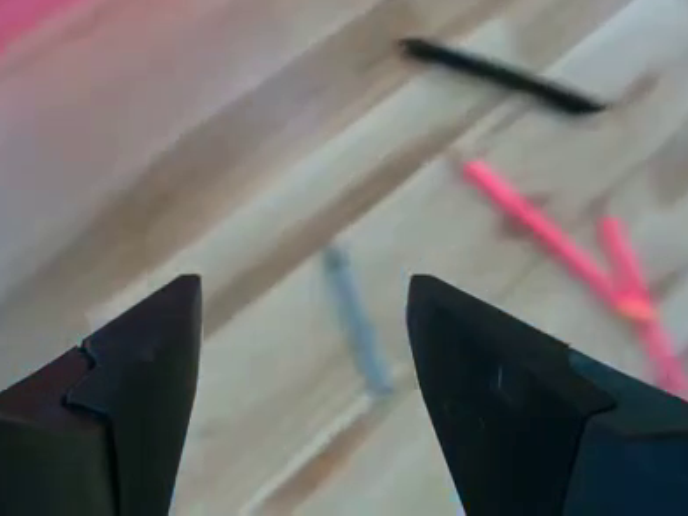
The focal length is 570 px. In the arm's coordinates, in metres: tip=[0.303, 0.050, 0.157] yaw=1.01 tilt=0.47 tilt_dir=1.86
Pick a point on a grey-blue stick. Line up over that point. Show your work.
Grey-blue stick: at (336, 260)
Going straight down, the gripper lands at: (170, 245)
Offset right in the picture ≈ 0.088 m
Offset up in the picture ≈ -0.010 m
Picture right, in the arm's axes = (cos(yaw), sin(yaw)) = (cos(1.01), sin(1.01)) = (0.532, 0.847)
Picture up, in the arm's axes = (-sin(yaw), cos(yaw)) = (-0.847, 0.532)
Move = offset right × picture right + offset up × picture up = 0.088 × (0.532, 0.847) + (-0.010) × (-0.847, 0.532) = (0.055, 0.069) m
New position = tip + move = (0.303, 0.050) + (0.055, 0.069) = (0.358, 0.119) m
Distance to move = √(0.055² + 0.069²) = 0.088 m
Lined up already (within 0.02 m)? 0.088 ≥ 0.02, so no
